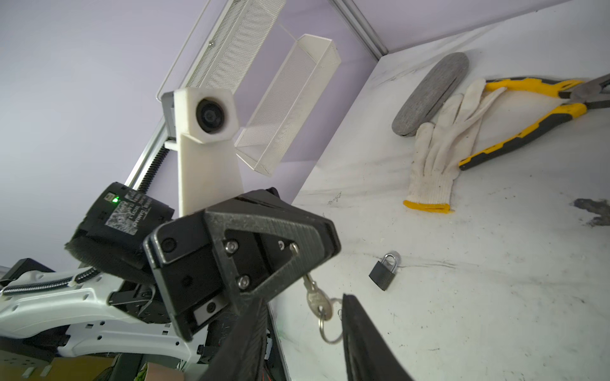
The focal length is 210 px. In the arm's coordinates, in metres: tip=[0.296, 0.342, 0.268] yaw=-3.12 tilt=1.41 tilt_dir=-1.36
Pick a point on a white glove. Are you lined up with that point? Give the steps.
White glove: at (442, 145)
Going straight down, the gripper lands at: (495, 378)
Offset right in the picture ≈ 0.090 m (measured parallel to the ground, though from here the point appears left of the landing spot)
Offset up in the picture ≈ 0.248 m
Picture right, in the arm's axes = (cos(yaw), sin(yaw)) = (cos(-3.12), sin(-3.12)) = (-1.000, -0.022)
Picture up, in the arm's axes = (-sin(yaw), cos(yaw)) = (0.022, -1.000)
Move = offset right × picture right + offset up × picture up = 0.090 × (-1.000, -0.022) + 0.248 × (0.022, -1.000) = (-0.085, -0.250) m
Goal = tip + move = (0.296, 0.342) + (-0.085, -0.250) = (0.211, 0.092) m
Length of the move = √((-0.085)² + (-0.250)²) = 0.264 m
Lined up (within 0.02 m)? 0.264 ≥ 0.02, so no
